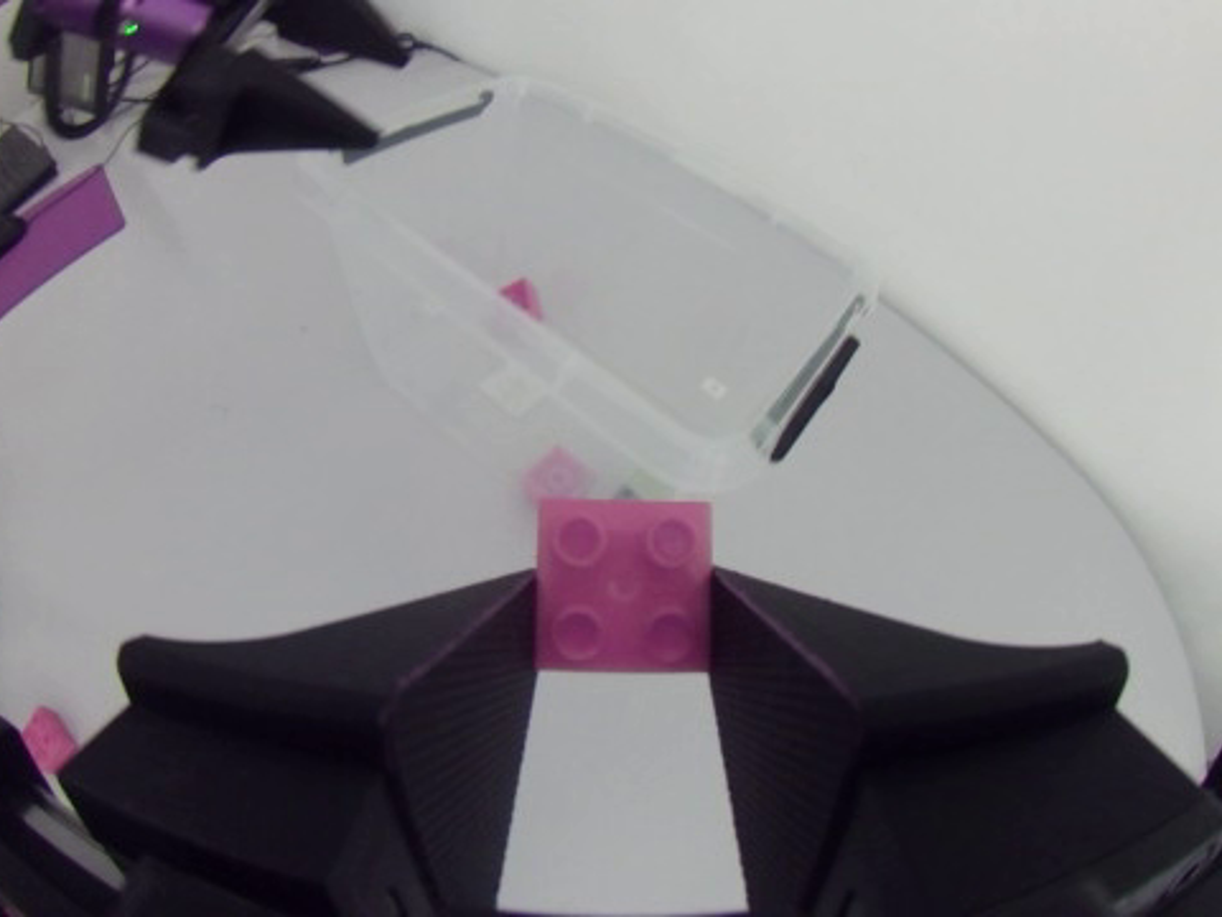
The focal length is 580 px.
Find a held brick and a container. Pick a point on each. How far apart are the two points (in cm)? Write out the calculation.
Held brick: at (622, 587), depth ≈ 9.6 cm
Container: at (681, 304), depth ≈ 37.9 cm
Difference across the image ≈ 11.5 cm
Depth difference = 37.9 - 9.6 = 28.3 cm
Total distance = sqrt(difference across the image^2 + depth difference^2) = sqrt(11.5^2 + 28.3^2) = 30.5 cm
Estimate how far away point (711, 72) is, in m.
0.556
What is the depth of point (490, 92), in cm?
33.4
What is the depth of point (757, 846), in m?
0.065
